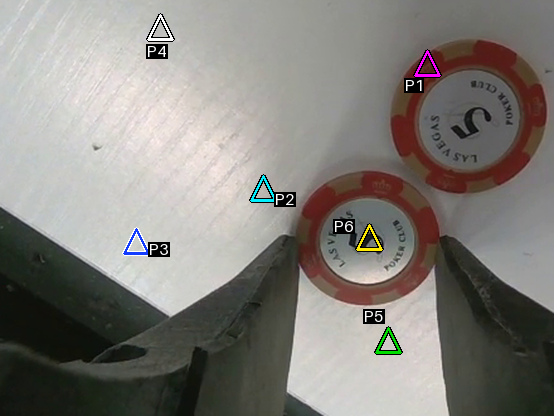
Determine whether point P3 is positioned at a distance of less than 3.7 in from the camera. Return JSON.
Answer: {"result": false}
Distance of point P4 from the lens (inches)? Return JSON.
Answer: {"result_in": 5.4}
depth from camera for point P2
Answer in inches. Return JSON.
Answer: {"result_in": 5.9}
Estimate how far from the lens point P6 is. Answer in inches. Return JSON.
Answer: {"result_in": 5.8}
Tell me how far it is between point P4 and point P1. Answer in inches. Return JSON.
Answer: {"result_in": 2.6}
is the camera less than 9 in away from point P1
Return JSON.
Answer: {"result": true}
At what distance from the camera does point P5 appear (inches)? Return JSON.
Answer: {"result_in": 6.4}
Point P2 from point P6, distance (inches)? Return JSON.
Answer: {"result_in": 1.2}
